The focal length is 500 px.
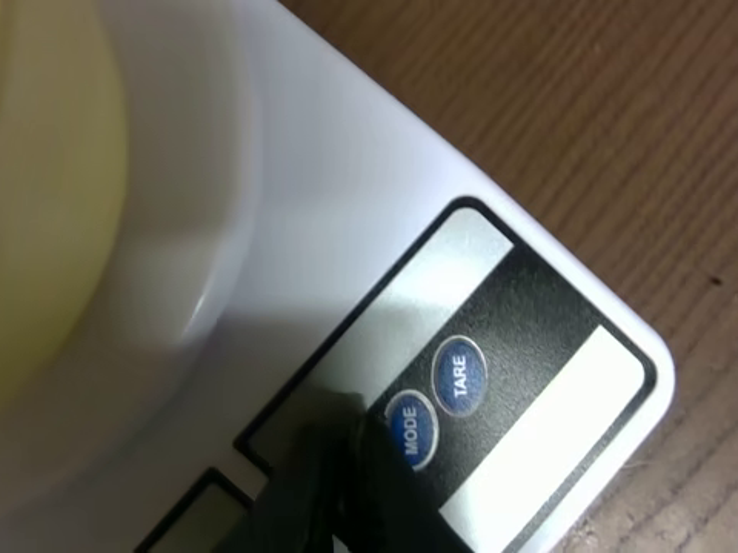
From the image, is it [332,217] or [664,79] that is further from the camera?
[664,79]

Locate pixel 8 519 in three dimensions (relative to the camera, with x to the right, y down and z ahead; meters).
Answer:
(-0.068, 0.046, 0.090)

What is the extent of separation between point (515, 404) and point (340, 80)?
7.5 centimetres

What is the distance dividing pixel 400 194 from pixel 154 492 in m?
0.075

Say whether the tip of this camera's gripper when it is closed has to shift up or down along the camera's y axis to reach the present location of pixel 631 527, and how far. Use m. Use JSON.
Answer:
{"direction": "down", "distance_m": 0.023}

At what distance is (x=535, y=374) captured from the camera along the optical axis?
100 millimetres

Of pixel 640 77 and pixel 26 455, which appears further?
pixel 640 77

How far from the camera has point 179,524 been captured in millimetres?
93

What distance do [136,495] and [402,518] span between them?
0.058m

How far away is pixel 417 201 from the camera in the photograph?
0.328 ft

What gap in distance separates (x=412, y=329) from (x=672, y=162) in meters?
0.080

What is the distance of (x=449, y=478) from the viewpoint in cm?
9.8

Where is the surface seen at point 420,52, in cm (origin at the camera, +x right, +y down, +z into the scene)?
(1.3, -5.7, 12.7)

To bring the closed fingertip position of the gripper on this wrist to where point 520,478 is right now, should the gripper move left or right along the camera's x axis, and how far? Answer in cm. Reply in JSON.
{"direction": "right", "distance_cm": 3.5}

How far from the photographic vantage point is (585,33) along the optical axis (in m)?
0.128

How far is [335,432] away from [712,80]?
125 millimetres

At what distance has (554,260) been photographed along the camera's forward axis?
101 mm

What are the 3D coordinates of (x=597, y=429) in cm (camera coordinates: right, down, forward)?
(4.5, 3.0, 10.1)

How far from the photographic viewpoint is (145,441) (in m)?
0.093

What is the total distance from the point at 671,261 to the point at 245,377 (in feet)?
0.333

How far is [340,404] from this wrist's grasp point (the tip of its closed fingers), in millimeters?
9

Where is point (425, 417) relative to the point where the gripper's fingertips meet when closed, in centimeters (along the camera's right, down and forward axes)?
(1.6, -0.6, 0.3)

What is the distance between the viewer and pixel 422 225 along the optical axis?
3.92 inches

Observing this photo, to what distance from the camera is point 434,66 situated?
127 mm

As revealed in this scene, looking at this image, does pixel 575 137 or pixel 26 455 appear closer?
pixel 26 455
